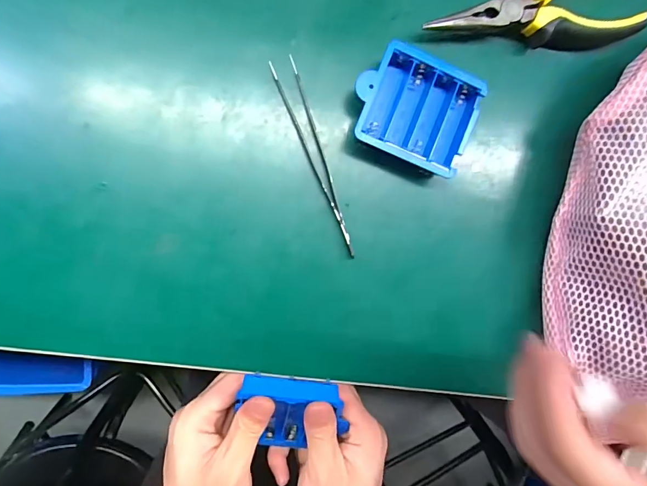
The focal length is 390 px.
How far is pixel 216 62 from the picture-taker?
0.817 ft

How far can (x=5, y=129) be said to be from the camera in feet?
0.753

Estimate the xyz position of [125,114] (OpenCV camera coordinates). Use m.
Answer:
(-0.124, -0.080, 0.242)

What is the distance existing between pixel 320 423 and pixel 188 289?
0.120 m

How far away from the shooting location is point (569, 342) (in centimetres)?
25.0

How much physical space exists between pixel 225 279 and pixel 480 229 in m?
0.176

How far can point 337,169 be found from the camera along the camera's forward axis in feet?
0.850

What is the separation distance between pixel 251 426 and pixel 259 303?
3.02 inches

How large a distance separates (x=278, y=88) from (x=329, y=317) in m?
0.152

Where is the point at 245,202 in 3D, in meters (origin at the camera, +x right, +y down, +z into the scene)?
(-0.051, -0.026, 0.253)

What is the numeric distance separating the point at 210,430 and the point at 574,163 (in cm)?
29.7

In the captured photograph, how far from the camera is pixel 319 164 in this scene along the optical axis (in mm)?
258

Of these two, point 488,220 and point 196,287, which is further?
point 488,220

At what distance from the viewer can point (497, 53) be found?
27.3 cm

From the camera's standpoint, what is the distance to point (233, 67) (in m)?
0.250

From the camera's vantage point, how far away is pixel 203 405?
0.846 feet

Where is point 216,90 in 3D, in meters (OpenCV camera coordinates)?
(-0.068, -0.097, 0.248)

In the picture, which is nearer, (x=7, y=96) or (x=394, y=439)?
(x=7, y=96)

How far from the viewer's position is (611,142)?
23.8 cm

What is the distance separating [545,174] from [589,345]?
0.372 ft

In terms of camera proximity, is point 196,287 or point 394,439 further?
point 394,439
